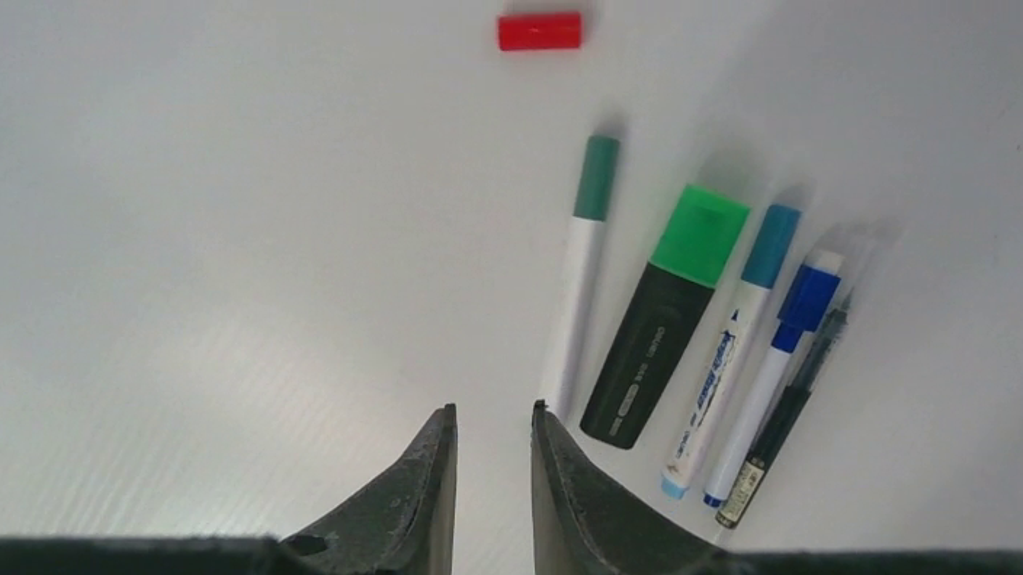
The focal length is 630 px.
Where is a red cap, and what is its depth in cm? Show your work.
Pixel: (529, 32)
Opposite edges: (497, 33), (581, 30)
Size in the image = sqrt((581 - 497)^2 + (33 - 30)^2) = 84 px
Actual size ≈ 3.0 cm
Depth = focal length * actual size / size in the image = 630 * 3.0 / 84 = 22.5 cm
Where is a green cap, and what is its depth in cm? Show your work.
Pixel: (699, 235)
Opposite edges: (681, 276), (718, 194)
Size in the image = sqrt((718 - 681)^2 + (276 - 194)^2) = 90 px
Actual size ≈ 3.2 cm
Depth = focal length * actual size / size in the image = 630 * 3.2 / 90 = 22.4 cm
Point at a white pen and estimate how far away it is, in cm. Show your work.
Pixel: (815, 283)
Opposite edges: (716, 507), (830, 251)
Size in the image = sqrt((830 - 716)^2 + (507 - 251)^2) = 280 px
Actual size ≈ 11.2 cm
Depth = focal length * actual size / size in the image = 630 * 11.2 / 280 = 25.2 cm
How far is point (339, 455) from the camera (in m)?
0.28
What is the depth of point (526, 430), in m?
0.27
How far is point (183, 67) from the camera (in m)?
0.24
